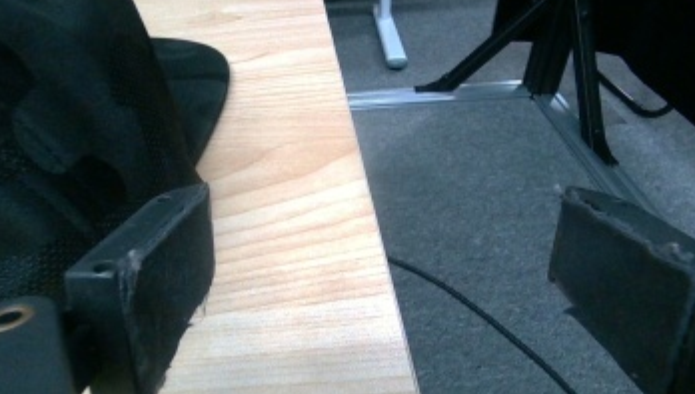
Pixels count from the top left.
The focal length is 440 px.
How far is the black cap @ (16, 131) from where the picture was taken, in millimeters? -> 99
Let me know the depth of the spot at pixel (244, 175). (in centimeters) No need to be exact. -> 19
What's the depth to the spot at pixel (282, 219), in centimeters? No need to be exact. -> 17
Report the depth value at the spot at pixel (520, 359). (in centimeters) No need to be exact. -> 76
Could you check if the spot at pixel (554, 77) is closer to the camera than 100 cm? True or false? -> false
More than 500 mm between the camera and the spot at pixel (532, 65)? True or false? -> true
